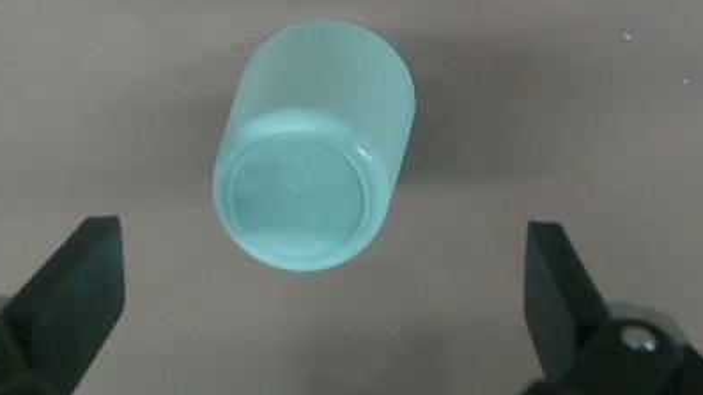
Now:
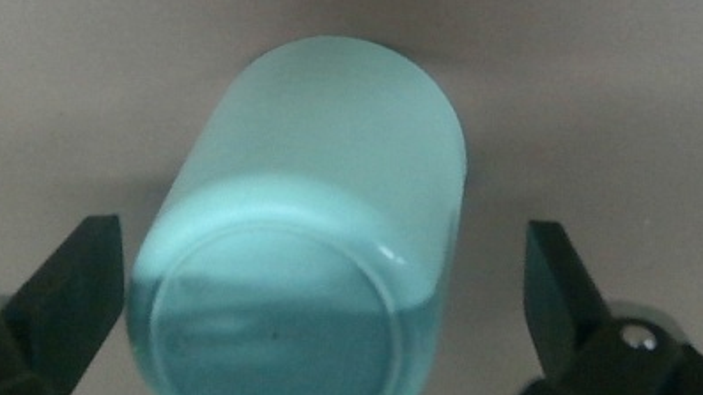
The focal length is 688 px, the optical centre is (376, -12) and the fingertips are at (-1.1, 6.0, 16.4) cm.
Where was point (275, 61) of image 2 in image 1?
[285, 37]
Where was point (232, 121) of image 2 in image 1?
[260, 77]
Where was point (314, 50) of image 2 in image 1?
[312, 29]
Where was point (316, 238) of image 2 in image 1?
[321, 143]
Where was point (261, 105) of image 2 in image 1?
[279, 66]
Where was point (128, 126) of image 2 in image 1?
[181, 83]
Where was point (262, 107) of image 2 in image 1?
[280, 67]
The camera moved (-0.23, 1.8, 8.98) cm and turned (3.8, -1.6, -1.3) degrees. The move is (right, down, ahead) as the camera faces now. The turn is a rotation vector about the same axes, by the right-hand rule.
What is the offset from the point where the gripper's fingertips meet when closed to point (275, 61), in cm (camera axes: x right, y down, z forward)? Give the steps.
In image 1: (285, 37)
Lens distortion: small
Without the rotation = (285, 37) rotated by (-3.8, 1.6, 1.3) degrees = (302, 81)
Shift in x = 302 − 275 = 27 px
Pixels from centre = 302 − 376 = -74 px
Depth = (focal length × move right − pixels from centre × move ahead) / shift = (688 × (-0.23) − (-74) × 8.98) / 27 = (-158.24 − (-664.52)) / 27 = 506.28 / 27 = 18.8 cm
Right of the camera = (x − centre x) × depth / focal length = (275 − 376) × 18.8 / 688 = -2.8 cm
Down from the camera = (y − centre y) × depth / focal length = (61 − (-12)) × 18.8 / 688 = 2.0 cm
Offset = (right, down, depth) − fingertips = (-2.8, 2.0, 18.8) − (-1.1, 6.0, 16.4) = (-1.7, -4.0, 2.4) cm
Is that point where the fingertips would close? no
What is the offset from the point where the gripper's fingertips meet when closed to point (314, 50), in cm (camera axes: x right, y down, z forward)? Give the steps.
In image 1: (312, 29)
Lens distortion: small
Without the rotation = (312, 29) rotated by (-3.8, 1.6, 1.3) degrees = (330, 74)
Shift in y = 74 − 50 = 24 px
Pixels from centre = 74 − (-12) = 86 px
Depth = (focal length × move down − pixels from centre × move ahead) / shift = (688 × 1.8 − 86 × 8.98) / 24 = (1238.4 − 772.28) / 24 = 466.12 / 24 = 19.4 cm
Right of the camera = (x − centre x) × depth / focal length = (314 − 376) × 19.4 / 688 = -1.7 cm
Down from the camera = (y − centre y) × depth / focal length = (50 − (-12)) × 19.4 / 688 = 1.7 cm
Offset = (right, down, depth) − fingertips = (-1.7, 1.7, 19.4) − (-1.1, 6.0, 16.4) = (-0.6, -4.3, 3.0) cm
Is that point where the fingertips would close? no
